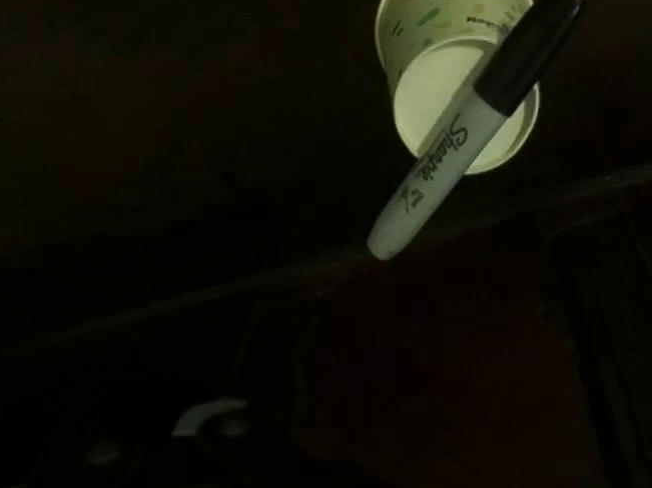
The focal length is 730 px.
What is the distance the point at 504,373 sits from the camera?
33.1cm

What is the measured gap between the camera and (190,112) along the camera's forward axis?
44.4 cm

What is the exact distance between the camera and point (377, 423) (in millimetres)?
344

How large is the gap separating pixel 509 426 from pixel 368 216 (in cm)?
19.2

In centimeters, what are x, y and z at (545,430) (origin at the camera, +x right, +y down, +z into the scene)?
(8.9, 7.6, 29.2)

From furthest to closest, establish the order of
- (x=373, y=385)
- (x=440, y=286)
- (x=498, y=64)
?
(x=440, y=286), (x=373, y=385), (x=498, y=64)

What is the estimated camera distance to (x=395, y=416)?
13.47 inches

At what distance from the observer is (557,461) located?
277 millimetres

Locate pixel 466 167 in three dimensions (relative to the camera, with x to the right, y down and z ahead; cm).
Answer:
(5.8, -3.2, 30.3)

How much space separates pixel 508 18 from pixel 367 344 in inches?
7.26

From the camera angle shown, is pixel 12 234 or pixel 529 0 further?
pixel 12 234

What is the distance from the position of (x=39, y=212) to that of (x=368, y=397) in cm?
26.2

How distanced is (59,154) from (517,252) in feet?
0.94

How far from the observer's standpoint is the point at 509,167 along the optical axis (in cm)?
43.3

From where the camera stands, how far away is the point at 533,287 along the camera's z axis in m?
0.38

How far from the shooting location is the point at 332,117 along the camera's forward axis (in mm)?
433

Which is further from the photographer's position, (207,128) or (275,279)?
(275,279)

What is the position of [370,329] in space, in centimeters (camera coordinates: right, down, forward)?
(2.5, 4.9, 41.5)

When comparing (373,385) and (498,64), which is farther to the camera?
(373,385)

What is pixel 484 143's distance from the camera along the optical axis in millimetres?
296

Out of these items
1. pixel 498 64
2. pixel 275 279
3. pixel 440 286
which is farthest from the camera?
pixel 275 279

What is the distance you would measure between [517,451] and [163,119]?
283 mm

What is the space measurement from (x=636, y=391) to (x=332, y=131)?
0.23 metres
